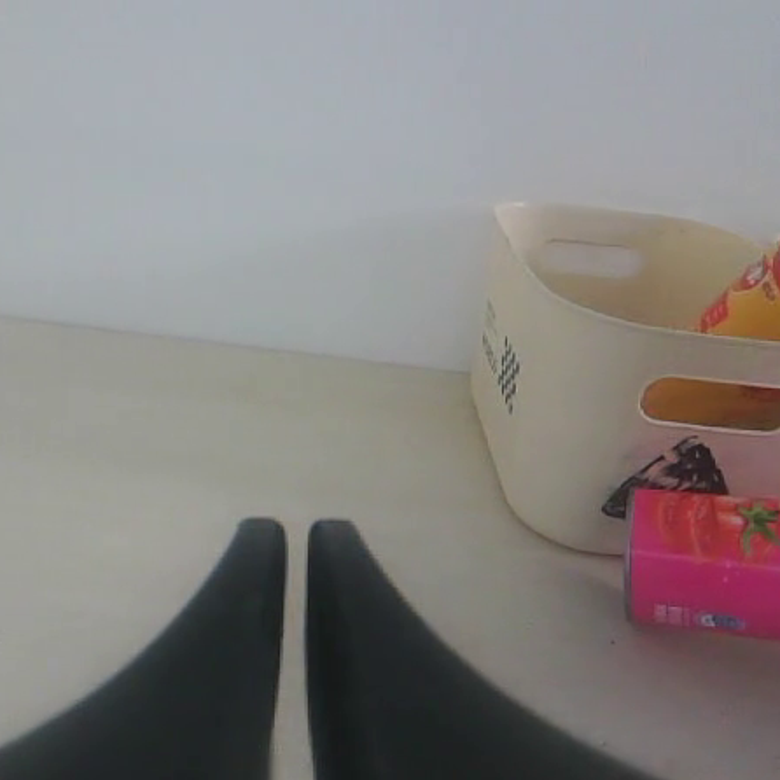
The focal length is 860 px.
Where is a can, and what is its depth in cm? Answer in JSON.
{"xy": [716, 564], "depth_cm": 33.6}
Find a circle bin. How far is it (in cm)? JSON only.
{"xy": [595, 287], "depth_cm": 61.8}
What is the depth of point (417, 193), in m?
0.588
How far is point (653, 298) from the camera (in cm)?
61.4
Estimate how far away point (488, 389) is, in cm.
52.7
